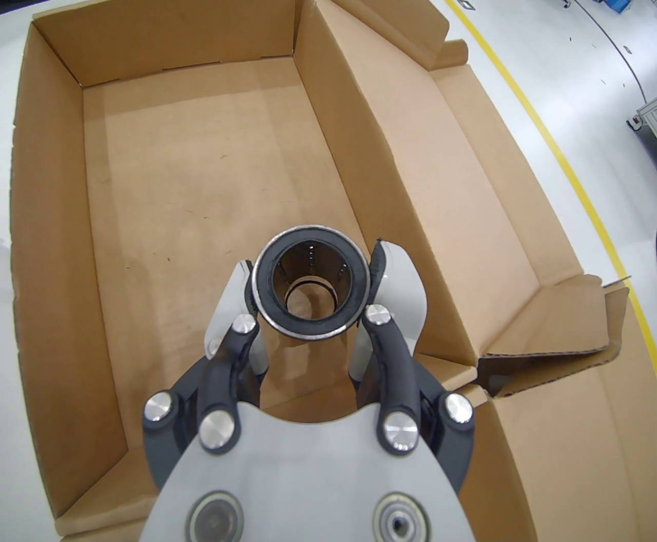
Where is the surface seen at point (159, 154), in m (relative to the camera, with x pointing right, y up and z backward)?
(-0.134, 0.091, -0.201)

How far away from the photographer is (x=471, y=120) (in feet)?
0.98

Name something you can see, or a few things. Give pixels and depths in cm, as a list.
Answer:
- open brown cardboard box [169, 154]: 20.2 cm

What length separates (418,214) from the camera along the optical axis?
147mm

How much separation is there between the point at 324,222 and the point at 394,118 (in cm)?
9.3

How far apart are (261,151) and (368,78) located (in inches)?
4.12

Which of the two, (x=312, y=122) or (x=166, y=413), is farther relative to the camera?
(x=312, y=122)

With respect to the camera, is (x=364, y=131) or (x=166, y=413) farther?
(x=364, y=131)

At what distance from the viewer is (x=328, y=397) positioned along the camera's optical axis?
0.530ft

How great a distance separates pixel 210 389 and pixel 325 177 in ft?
0.62

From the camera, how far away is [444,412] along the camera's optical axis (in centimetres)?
6.6

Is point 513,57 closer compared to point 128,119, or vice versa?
point 128,119

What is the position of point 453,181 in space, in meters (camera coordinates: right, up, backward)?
(0.110, 0.066, -0.195)

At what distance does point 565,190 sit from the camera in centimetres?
116.3

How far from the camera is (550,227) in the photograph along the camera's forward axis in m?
0.27

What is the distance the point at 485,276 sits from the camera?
6.38 inches

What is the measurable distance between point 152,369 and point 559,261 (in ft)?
1.35

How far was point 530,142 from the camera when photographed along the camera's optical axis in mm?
1199
